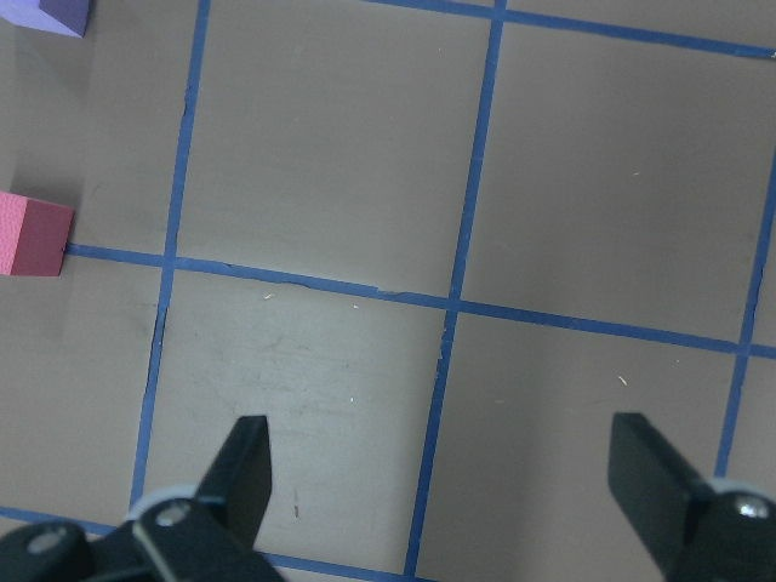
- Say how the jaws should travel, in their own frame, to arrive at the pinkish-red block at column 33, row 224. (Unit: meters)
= left by 0.295, up by 0.030 and forward by 0.276
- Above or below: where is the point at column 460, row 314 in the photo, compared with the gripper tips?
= above
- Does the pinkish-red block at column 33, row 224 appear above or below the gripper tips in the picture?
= above
